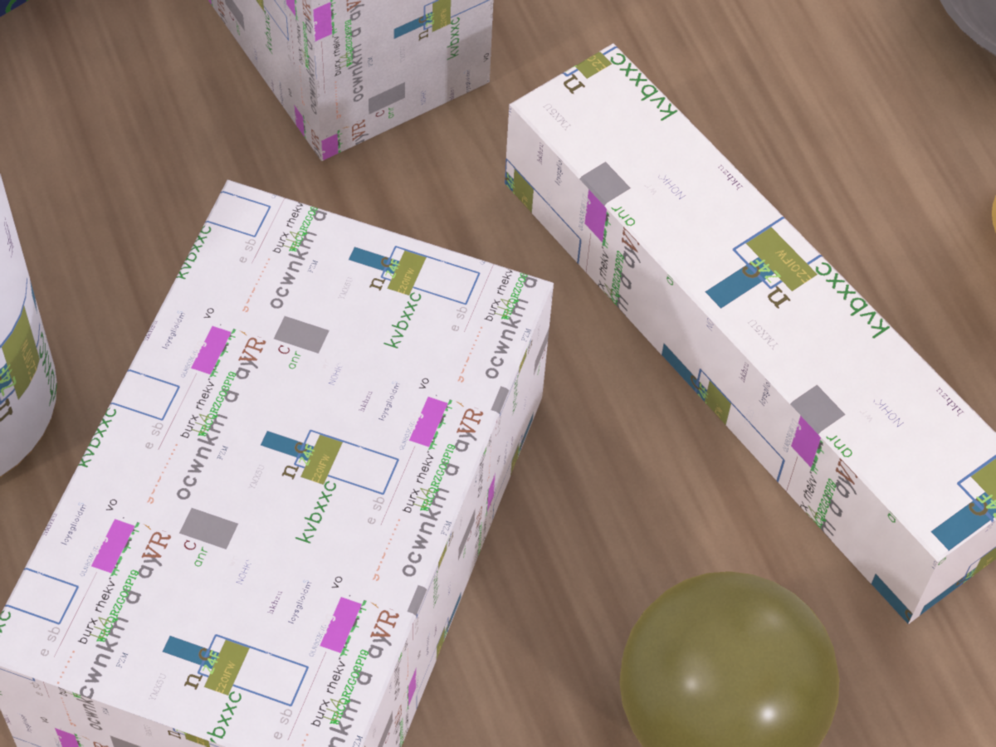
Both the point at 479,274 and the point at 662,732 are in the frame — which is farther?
the point at 479,274

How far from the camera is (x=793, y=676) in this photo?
21.21 inches

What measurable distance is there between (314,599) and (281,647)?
15mm

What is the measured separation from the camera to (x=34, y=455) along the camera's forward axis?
2.042 ft

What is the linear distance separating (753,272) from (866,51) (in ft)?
0.433

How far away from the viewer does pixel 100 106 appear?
0.687m

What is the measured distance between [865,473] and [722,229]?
0.281ft

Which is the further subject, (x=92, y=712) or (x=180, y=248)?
(x=180, y=248)

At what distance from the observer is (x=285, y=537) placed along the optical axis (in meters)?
0.541

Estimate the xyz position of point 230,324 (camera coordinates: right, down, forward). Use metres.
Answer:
(-0.071, -0.013, 0.572)

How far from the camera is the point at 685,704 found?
1.766 feet

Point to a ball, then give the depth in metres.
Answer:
(729, 667), 0.536 metres

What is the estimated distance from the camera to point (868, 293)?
660mm

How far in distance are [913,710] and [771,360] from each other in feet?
0.338

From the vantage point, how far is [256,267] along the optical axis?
1.909 ft

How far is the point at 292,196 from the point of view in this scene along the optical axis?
2.203 ft

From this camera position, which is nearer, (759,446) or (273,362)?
(273,362)

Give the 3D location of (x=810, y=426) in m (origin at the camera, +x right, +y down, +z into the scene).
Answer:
(0.085, 0.014, 0.589)
